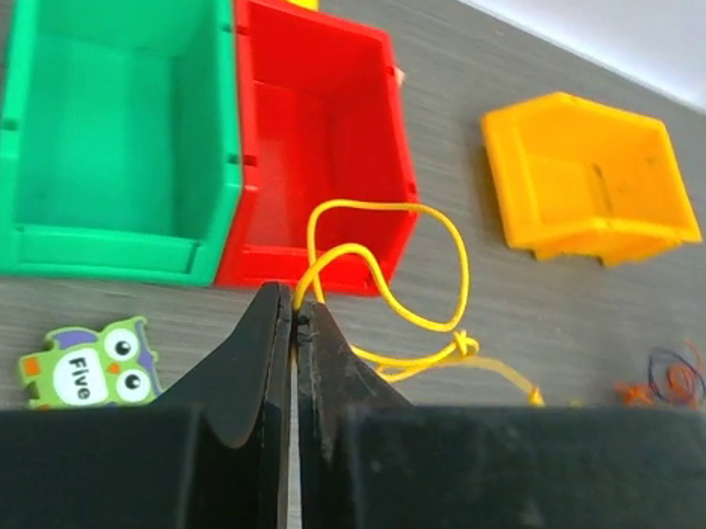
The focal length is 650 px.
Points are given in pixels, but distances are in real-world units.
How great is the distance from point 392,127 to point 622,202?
30.8cm

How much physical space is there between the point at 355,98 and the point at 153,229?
176 mm

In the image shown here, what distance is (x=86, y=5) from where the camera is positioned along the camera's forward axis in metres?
0.375

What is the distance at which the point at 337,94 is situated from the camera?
19.28 inches

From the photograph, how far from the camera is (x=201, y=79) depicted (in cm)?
39.1

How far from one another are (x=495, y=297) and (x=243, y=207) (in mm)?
259

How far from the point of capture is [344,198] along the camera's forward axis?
18.50 inches

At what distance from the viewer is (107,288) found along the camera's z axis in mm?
371

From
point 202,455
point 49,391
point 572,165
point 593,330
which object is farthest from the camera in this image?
point 572,165

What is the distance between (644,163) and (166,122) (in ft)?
1.443

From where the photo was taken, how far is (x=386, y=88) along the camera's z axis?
438 millimetres

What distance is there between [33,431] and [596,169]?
2.228ft

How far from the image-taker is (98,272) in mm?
339

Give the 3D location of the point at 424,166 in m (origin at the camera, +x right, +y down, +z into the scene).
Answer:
(0.059, -0.082, 0.544)

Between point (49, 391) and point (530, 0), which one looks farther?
point (530, 0)

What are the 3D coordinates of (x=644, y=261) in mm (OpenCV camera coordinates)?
(288, -4, 666)

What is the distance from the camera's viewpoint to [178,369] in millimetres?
379

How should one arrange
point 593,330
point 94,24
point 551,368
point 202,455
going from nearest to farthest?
1. point 202,455
2. point 94,24
3. point 551,368
4. point 593,330

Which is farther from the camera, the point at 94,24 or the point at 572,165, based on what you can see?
the point at 572,165

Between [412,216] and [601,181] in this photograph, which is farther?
[601,181]

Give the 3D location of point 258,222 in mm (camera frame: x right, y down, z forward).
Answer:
(-64, -29, 439)

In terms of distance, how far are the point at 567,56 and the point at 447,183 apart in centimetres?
28.2

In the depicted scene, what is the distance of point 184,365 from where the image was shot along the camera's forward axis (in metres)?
0.382
